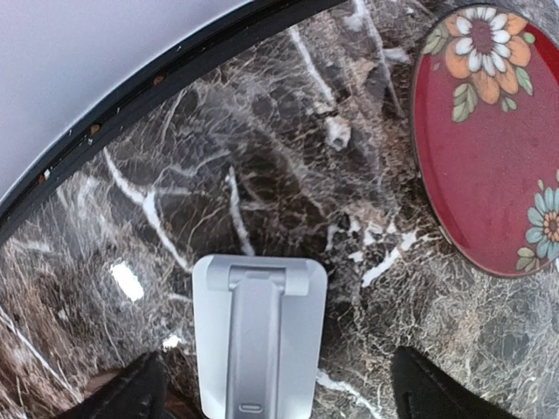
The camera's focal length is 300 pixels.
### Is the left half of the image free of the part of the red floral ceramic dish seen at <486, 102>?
yes

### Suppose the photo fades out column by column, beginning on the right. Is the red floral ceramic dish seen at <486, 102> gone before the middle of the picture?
yes

